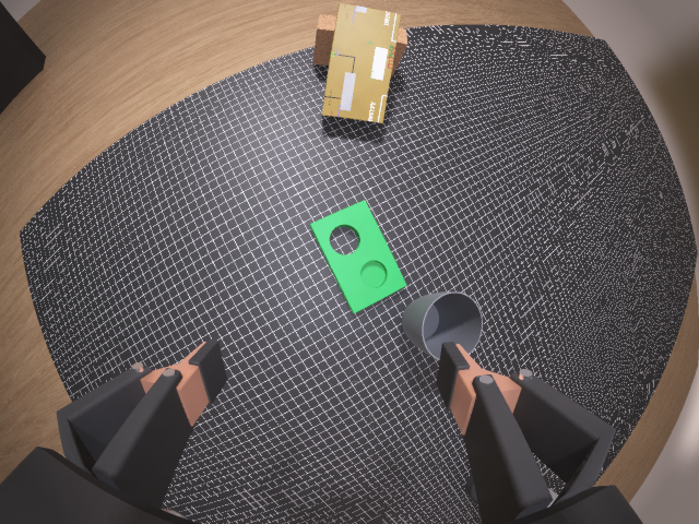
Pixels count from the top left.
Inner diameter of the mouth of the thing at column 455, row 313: 2.4 in
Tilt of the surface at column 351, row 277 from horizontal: 0 degrees
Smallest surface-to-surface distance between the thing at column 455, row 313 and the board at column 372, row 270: 0.7 in
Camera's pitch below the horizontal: 79 degrees
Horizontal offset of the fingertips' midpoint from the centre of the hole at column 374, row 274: 3.2 in
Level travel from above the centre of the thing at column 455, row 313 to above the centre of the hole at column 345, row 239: 4.8 in
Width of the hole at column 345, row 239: 1.3 in
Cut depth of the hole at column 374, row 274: 0.3 in
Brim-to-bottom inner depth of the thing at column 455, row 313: 2.8 in
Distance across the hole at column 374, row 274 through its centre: 1.2 in
